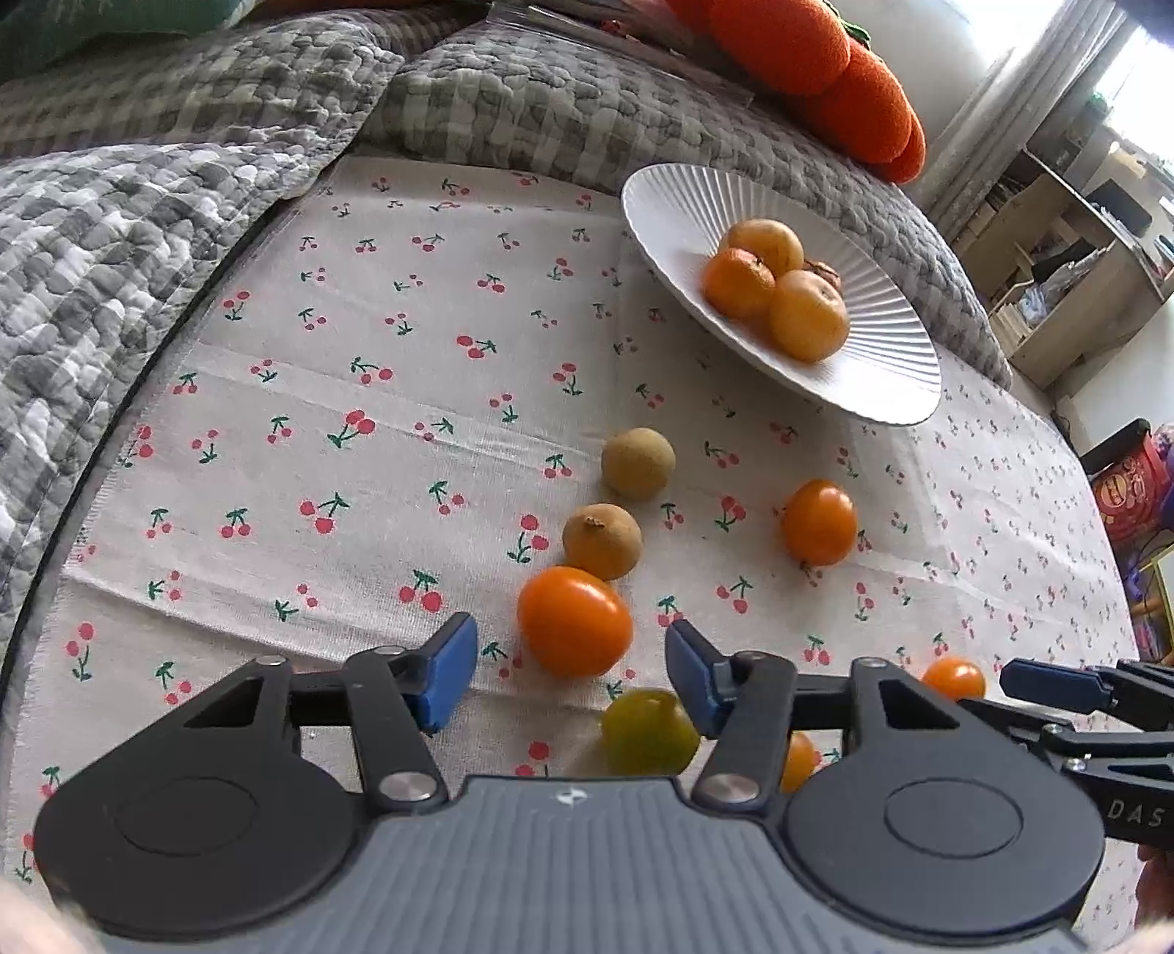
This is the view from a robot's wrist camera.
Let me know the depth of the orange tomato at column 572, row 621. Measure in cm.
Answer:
About 14.9 cm
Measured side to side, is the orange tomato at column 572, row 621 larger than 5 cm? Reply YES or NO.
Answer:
NO
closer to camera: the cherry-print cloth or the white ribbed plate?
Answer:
The cherry-print cloth
